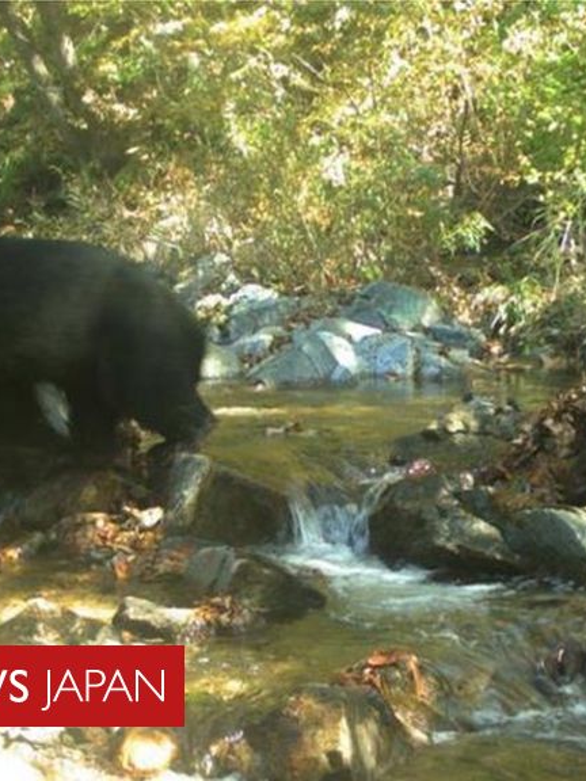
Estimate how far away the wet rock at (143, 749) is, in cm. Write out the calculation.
Opposite edges: (115, 752), (177, 752)
Actual size ≈ 20.0 cm
Size in pixels = 177 − 115 = 62 px
Focal length ≈ 1470 px
Distance from the camera = focal length × actual size / size in pixels = 1470 × 20.0 / 62 = 474.2 cm
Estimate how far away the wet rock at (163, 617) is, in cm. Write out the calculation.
Opposite edges: (115, 611), (204, 628)
Actual size ≈ 36.9 cm
Size in pixels = √((204 − 115)² + (628 − 611)²) = 91 px
Distance from the camera = focal length × actual size / size in pixels = 1470 × 36.9 / 91 = 596.1 cm
